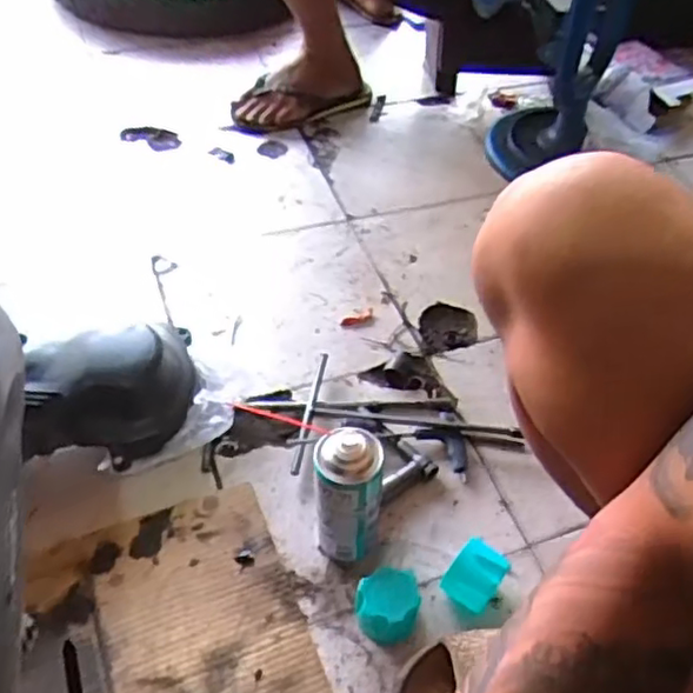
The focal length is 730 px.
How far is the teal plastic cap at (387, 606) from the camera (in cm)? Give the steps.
Edges: (387, 567), (387, 646)
True span ≈ 7.8 cm
Span in the image = 646 - 567 = 79 px
Depth = focal length × true span / span in the image = 730 × 7.8 / 79 = 72.1 cm
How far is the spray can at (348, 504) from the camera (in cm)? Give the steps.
Edges: (348, 426), (348, 565)
True span ≈ 13.7 cm
Span in the image = 565 - 426 = 139 px
Depth = focal length × true span / span in the image = 730 × 13.7 / 139 = 71.9 cm
